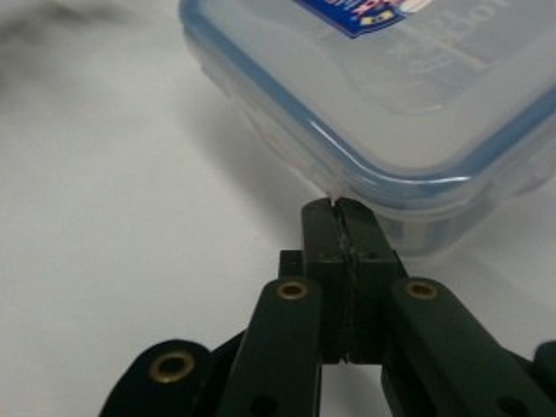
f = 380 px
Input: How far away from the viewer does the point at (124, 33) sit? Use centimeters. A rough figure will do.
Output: 23 cm
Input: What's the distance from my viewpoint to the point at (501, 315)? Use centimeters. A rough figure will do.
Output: 10 cm
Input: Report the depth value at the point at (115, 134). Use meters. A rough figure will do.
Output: 0.19 m
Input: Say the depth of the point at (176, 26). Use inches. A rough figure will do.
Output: 9 in
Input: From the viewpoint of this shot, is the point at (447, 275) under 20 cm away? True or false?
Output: true
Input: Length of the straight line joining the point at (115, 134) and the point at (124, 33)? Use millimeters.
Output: 83 mm
